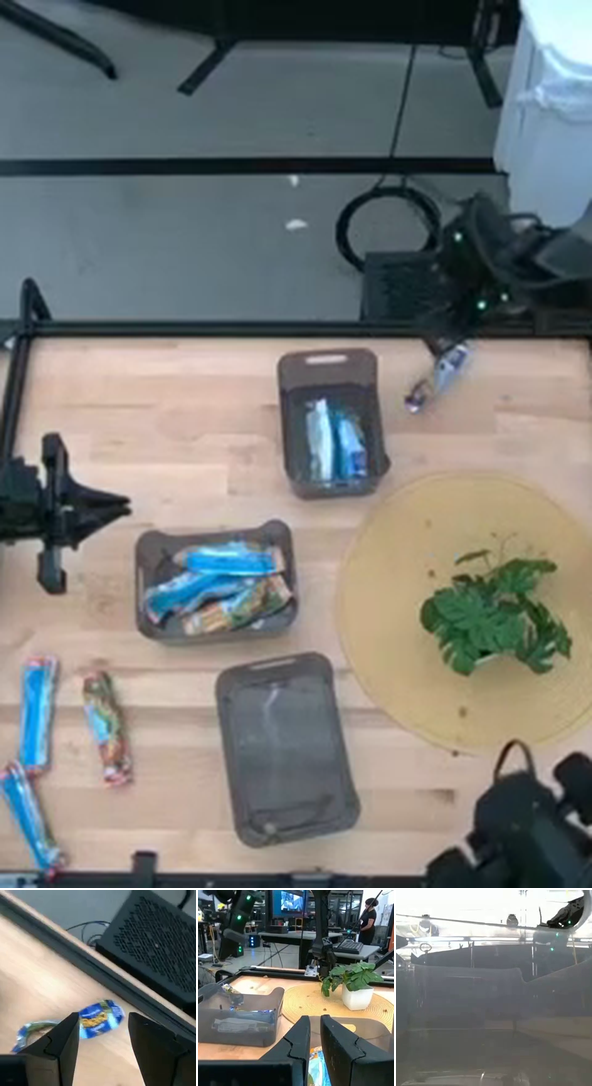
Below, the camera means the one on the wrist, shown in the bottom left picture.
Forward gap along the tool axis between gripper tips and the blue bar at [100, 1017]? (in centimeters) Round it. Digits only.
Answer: 8
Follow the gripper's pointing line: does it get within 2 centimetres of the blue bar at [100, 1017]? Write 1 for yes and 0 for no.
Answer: 0
